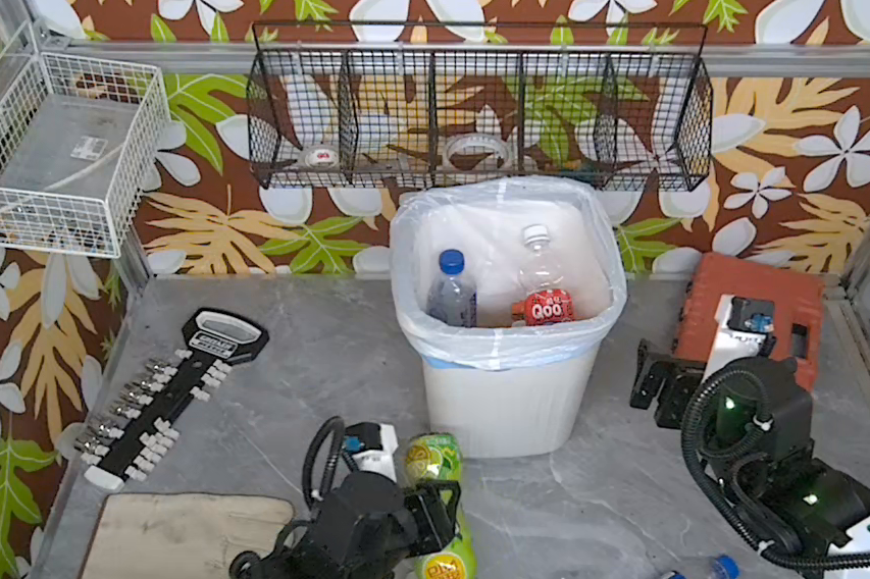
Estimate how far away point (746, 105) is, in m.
1.012
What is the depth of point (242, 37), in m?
0.940
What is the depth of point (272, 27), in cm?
92.9
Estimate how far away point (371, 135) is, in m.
1.015
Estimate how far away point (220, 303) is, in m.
1.211
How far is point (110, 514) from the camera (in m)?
0.961
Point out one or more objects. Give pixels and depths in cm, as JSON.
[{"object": "clear tape roll", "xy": [472, 148], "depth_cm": 99.7}, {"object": "black screwdriver bit holder", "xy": [118, 450], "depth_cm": 101.4}, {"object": "white wire basket", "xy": [52, 153], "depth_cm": 86.5}]
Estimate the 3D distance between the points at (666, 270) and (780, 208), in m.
0.196
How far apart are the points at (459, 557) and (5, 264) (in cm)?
64.5
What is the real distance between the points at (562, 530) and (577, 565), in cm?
5.1
